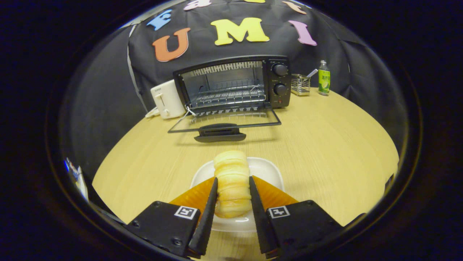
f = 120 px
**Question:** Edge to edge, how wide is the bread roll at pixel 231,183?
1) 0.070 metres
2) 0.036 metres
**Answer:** 2

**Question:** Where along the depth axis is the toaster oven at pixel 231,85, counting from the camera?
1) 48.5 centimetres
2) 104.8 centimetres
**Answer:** 1

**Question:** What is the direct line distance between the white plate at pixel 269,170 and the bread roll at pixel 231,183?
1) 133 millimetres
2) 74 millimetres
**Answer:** 2

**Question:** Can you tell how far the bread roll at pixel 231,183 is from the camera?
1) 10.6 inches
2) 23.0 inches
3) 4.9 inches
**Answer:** 3

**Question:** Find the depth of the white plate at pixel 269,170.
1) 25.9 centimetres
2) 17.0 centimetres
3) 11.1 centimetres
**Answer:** 2

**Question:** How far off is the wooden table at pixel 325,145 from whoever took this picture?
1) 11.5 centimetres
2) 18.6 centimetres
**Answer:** 2

